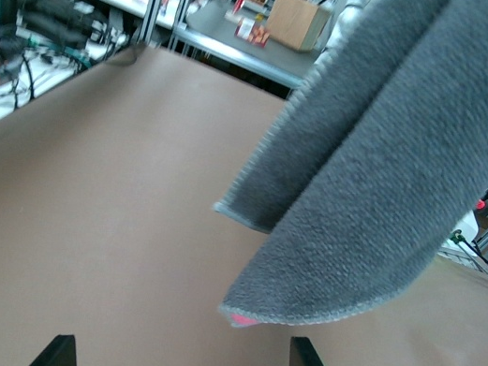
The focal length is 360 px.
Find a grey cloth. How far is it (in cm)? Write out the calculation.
Location: (386, 147)
Endpoints: (295, 94), (457, 219)
Size in the image = √((457 − 295)² + (219 − 94)²) = 205 px
Physical size ≈ 10.4 cm
Depth = focal length × physical size / size in the image = 360 × 10.4 / 205 = 18.3 cm
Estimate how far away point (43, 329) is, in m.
0.395
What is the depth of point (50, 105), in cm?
78.6
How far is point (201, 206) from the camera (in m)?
0.689
